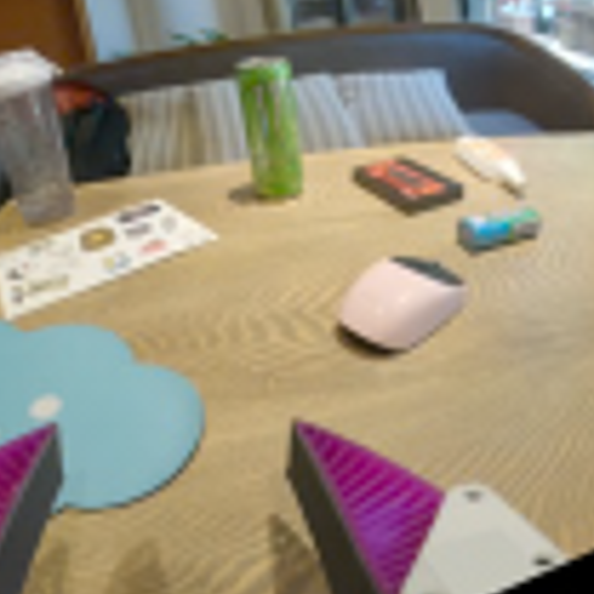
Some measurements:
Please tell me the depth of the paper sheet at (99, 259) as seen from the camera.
roughly 18.2 inches

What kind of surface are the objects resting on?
A light wooden table

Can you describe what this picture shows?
A gripper with purple-sided fingers reaches over a table holding a pale pink computer mouse, a light-blue mat with a scalloped edge, a green can, a clear container, a sheet of stickers and a few small items, with a cushioned seat behind.

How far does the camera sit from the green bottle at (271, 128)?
roughly 20.1 inches

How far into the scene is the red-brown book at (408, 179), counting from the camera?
roughly 21.2 inches

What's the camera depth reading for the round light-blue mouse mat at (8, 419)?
roughly 10.9 inches

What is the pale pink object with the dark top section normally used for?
Controlling a computer cursor

